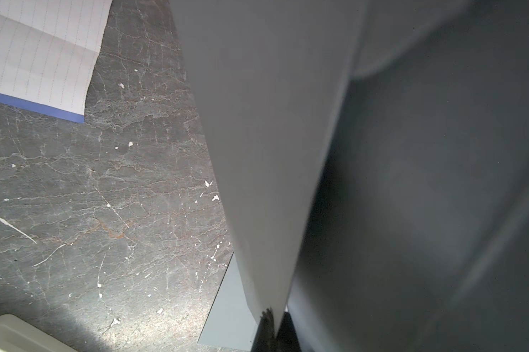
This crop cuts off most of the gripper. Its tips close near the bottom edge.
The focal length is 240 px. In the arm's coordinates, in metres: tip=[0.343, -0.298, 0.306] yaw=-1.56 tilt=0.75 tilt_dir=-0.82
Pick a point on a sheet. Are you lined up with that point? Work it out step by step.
Sheet: pixel (22, 50)
Going straight down, the gripper lands at: (157, 235)
Error right in the image ≈ -0.133 m
Error up in the image ≈ 0.196 m
Image right, in the arm's axes = (cos(yaw), sin(yaw)) = (cos(-1.56), sin(-1.56)) = (0.011, -1.000)
Image up, in the arm's axes = (-sin(yaw), cos(yaw)) = (1.000, 0.011)
Move = error right × image right + error up × image up = -0.133 × (0.011, -1.000) + 0.196 × (1.000, 0.011) = (0.195, 0.135) m
Goal = tip + move = (0.343, -0.298) + (0.195, 0.135) = (0.538, -0.163) m
Length of the move = √(0.195² + 0.135²) = 0.237 m
Lined up (within 0.02 m)? 0.237 ≥ 0.02, so no
